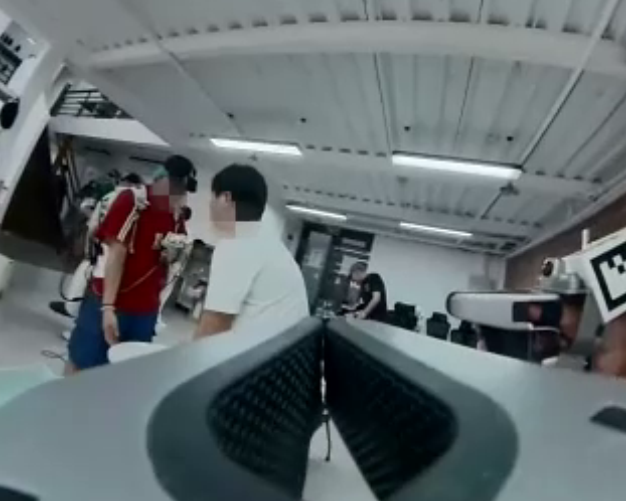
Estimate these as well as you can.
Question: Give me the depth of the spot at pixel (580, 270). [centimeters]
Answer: Roughly 23.7 cm from the viewpoint.

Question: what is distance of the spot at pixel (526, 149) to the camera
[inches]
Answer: The spot at pixel (526, 149) sits about 94.4 in away.

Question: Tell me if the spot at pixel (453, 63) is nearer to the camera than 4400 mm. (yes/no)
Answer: Yes

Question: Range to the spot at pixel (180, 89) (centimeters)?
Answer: Depth: 318.2 cm.

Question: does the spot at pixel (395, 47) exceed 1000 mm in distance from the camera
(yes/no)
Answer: Yes

